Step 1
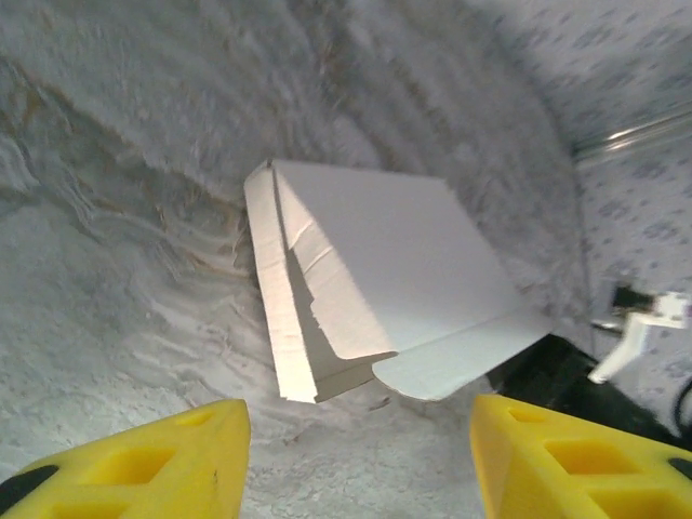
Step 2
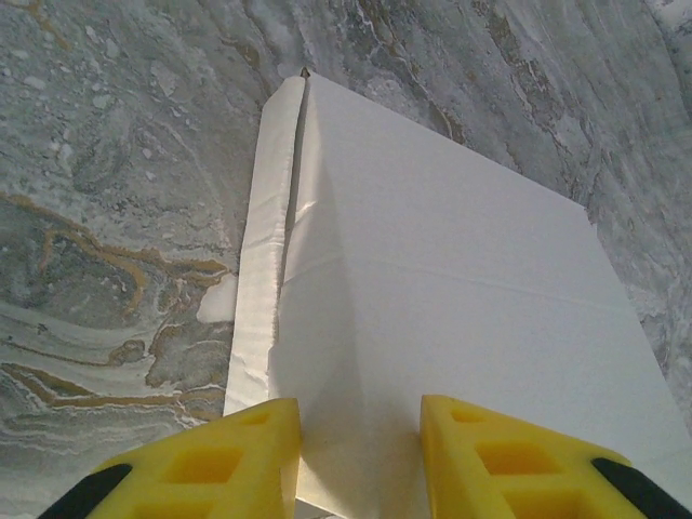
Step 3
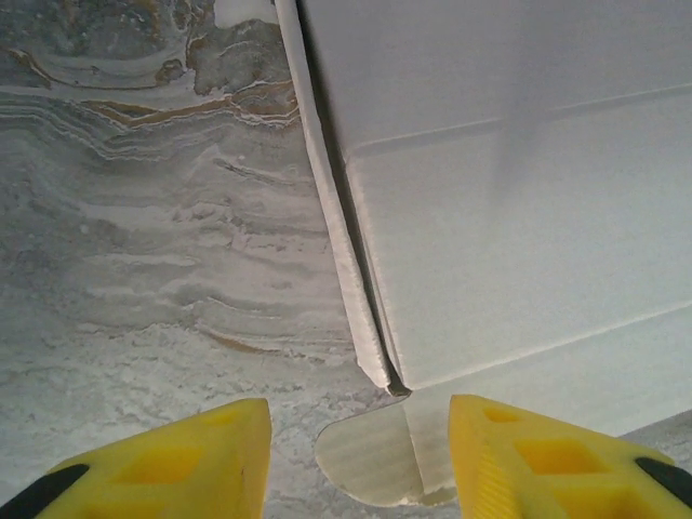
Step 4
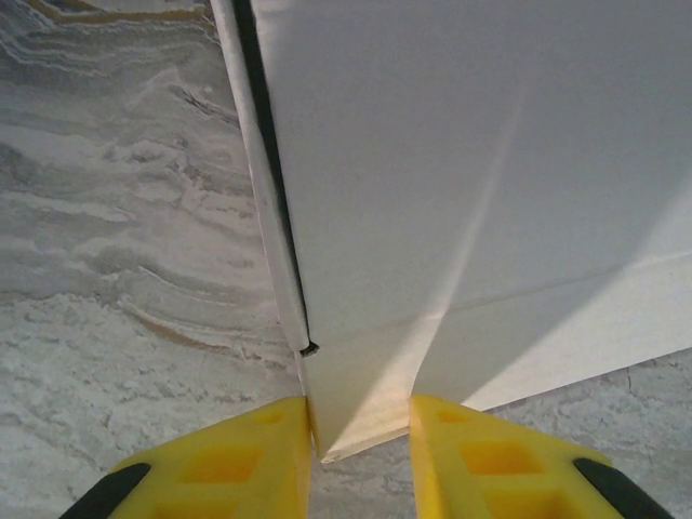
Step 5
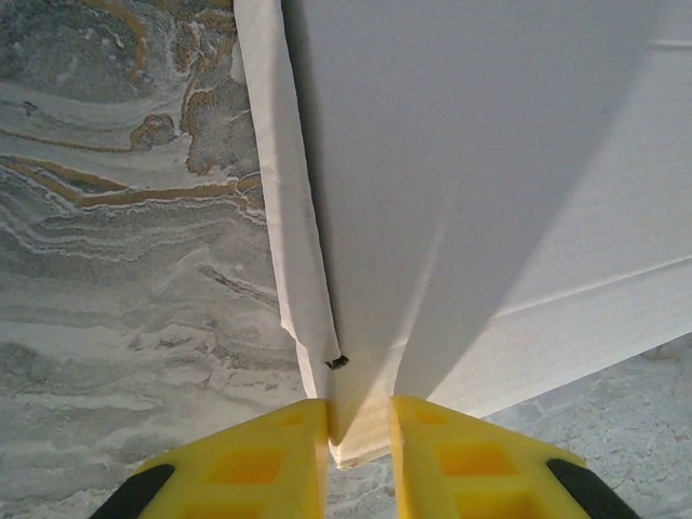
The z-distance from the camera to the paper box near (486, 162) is 11cm.
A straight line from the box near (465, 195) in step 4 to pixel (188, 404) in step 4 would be 8cm long.
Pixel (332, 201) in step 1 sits 25cm from the camera.
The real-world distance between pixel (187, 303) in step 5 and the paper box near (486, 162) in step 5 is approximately 8cm.
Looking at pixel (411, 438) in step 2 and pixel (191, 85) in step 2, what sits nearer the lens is pixel (411, 438) in step 2.
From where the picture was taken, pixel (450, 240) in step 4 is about 9cm away.
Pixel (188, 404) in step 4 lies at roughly 10cm from the camera.
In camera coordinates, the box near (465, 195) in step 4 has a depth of 9cm.
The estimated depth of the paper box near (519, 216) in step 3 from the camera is 13cm.
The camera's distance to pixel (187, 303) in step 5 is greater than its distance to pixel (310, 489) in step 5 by 4cm.
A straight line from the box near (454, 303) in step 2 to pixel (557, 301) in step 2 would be 6cm long.
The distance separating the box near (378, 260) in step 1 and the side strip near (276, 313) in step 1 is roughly 7cm.
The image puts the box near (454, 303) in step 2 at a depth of 13cm.
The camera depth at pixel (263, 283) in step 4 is 11cm.
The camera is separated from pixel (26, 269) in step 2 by 11cm.
